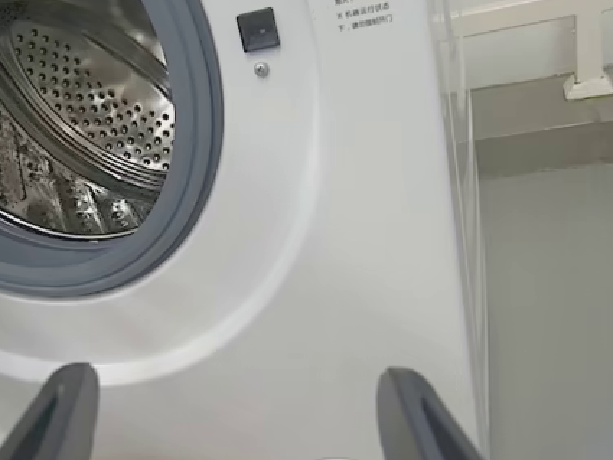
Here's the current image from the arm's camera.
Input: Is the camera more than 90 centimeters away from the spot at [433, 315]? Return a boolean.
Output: False
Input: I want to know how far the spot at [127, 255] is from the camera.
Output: 50.0 centimeters
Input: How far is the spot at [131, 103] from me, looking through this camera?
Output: 79.3 centimeters
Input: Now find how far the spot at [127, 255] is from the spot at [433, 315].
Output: 21.6 centimeters
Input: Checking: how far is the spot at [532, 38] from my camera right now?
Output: 118.4 centimeters
